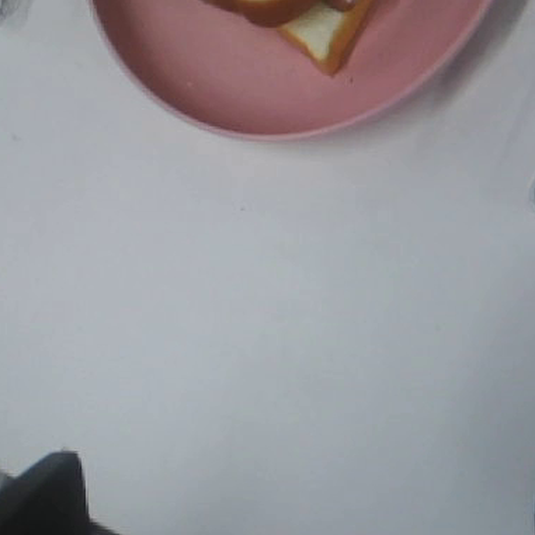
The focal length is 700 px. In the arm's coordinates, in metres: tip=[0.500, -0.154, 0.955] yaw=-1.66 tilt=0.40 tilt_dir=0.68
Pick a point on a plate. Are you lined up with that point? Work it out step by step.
Plate: at (219, 70)
Going straight down, the gripper lands at: (419, 341)
Gap right in the picture ≈ -0.101 m
Gap up in the picture ≈ 0.130 m
Picture right, in the arm's axes = (cos(yaw), sin(yaw)) = (cos(-1.66), sin(-1.66)) = (-0.089, -0.996)
Picture up, in the arm's axes = (-sin(yaw), cos(yaw)) = (0.996, -0.089)
Move = gap right * picture right + gap up * picture up = -0.101 * (-0.089, -0.996) + 0.130 * (0.996, -0.089) = (0.138, 0.089) m
Target = tip + move = (0.500, -0.154) + (0.138, 0.089) = (0.638, -0.065) m
Length of the move = sqrt(0.138^2 + 0.089^2) = 0.164 m
Lined up (within 0.02 m)? 0.164 >= 0.02, so no
